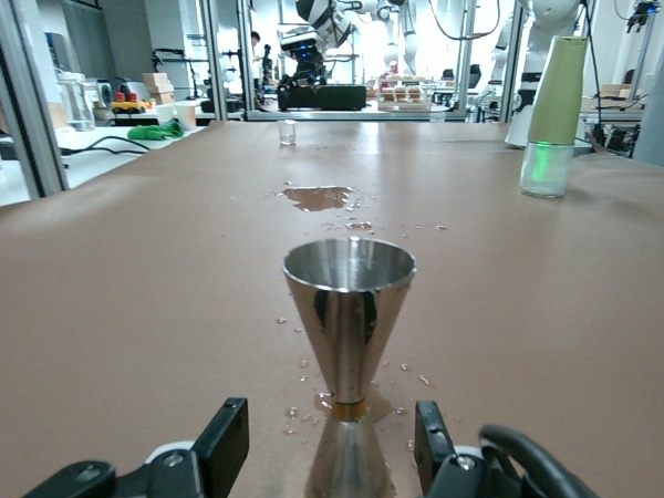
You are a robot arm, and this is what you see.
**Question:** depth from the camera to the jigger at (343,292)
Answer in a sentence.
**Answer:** The jigger at (343,292) sits about 13.2 cm away.

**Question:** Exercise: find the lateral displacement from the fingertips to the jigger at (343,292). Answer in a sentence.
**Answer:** It comes to 0.6 cm to the right.

